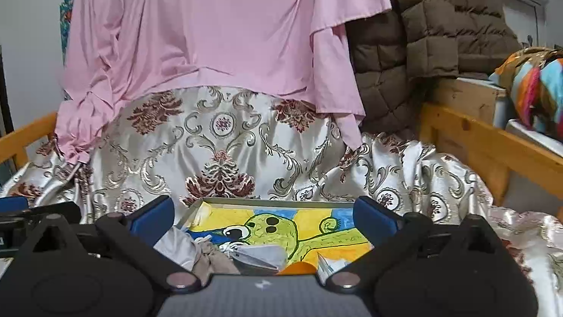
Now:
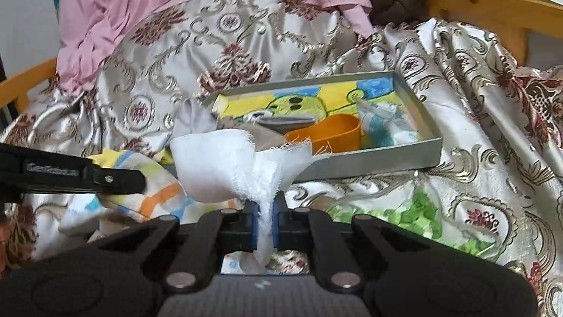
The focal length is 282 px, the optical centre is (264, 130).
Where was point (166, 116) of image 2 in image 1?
hidden
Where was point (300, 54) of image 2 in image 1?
[284, 170]
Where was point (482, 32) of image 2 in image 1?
[464, 171]
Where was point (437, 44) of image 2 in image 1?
[417, 181]
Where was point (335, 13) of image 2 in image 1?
[328, 122]
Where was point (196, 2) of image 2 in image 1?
[195, 92]
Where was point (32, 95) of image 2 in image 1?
[31, 152]
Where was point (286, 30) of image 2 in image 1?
[275, 142]
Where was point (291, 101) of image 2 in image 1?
[268, 221]
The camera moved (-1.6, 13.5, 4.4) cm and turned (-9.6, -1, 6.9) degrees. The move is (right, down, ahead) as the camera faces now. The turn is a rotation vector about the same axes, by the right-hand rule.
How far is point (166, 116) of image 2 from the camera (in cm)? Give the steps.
Match in image 1: hidden, so can't triangulate
Depth ≈ 50.4 cm
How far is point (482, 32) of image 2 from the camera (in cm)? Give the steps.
Match in image 1: (464, 171)
Lens distortion: too large to triangulate
Depth ≈ 36.3 cm
